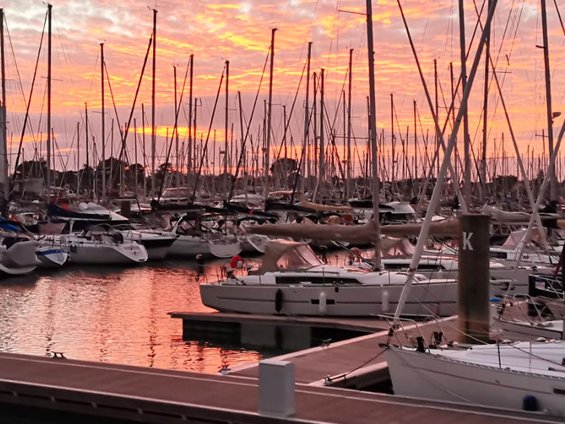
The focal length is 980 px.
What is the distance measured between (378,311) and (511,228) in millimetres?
30209

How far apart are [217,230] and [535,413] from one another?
141 ft

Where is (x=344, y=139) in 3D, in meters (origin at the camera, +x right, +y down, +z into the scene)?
(4.57, -5.29, 71.67)

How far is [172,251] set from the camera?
52259 millimetres

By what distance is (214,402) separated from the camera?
14712mm

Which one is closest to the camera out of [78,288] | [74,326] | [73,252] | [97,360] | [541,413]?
[541,413]

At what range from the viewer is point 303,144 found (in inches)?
2724

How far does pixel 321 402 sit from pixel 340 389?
2.83ft

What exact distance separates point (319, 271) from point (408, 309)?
108 inches

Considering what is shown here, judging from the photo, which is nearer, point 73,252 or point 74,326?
point 74,326

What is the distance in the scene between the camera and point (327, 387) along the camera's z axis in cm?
1556

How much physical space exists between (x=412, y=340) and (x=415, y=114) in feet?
201

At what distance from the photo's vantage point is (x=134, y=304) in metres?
33.2

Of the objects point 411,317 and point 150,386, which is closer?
point 150,386

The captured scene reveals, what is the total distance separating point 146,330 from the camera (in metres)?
27.4

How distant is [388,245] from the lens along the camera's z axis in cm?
3353

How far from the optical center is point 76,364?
18.0 metres

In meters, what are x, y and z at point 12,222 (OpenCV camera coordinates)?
(-13.18, 0.49, 48.47)

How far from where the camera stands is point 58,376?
17.0 meters

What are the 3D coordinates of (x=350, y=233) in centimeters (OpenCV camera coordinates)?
(202, 64, 2883)

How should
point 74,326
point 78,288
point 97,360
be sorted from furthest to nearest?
point 78,288, point 74,326, point 97,360

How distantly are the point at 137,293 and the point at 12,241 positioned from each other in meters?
12.6

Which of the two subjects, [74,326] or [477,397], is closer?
[477,397]
